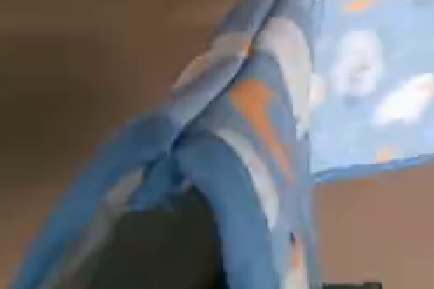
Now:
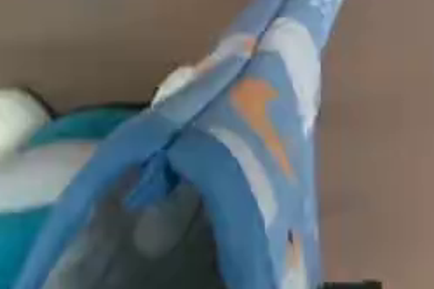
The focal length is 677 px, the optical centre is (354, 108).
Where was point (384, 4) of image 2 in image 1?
out of view
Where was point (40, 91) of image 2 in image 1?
out of view
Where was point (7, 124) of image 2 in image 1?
out of view
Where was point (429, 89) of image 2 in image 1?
out of view
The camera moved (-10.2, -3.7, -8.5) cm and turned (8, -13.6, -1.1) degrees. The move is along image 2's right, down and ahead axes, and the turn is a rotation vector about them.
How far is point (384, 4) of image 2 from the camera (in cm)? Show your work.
In image 1: out of view, so can't triangulate
Estimated depth ≈ 43.4 cm
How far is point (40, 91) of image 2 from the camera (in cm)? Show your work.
In image 1: out of view, so can't triangulate
Estimated depth ≈ 40.1 cm
